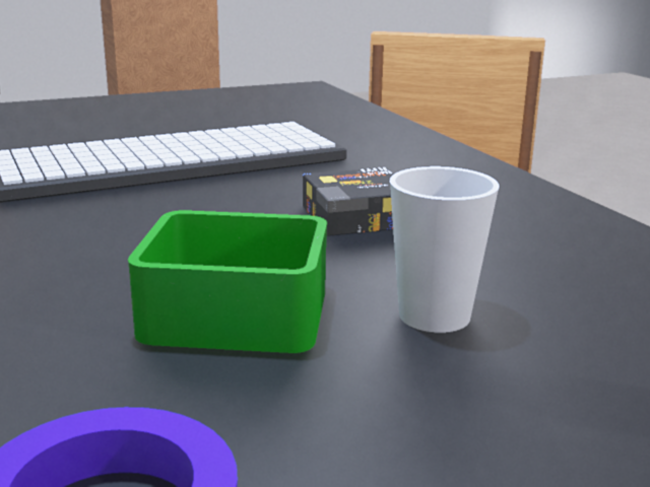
Measured from the camera, the keyboard at [153, 159] is 82 cm away.
The distance from the camera to the spot at [415, 302] is 52 cm.
The estimated depth of the box at [349, 200] from the camera is 67 cm.
Looking through the camera, the bin at [230, 292] is about 48 cm away.
The z-distance from the camera to the cup at [440, 242] is 49 cm.
Along the optical axis, the spot at [59, 194] lies beyond the spot at [221, 454] by 40 cm.
Seen from the camera, the spot at [75, 286] lies at a depth of 58 cm.
The spot at [363, 227] has a depth from the camera of 68 cm.
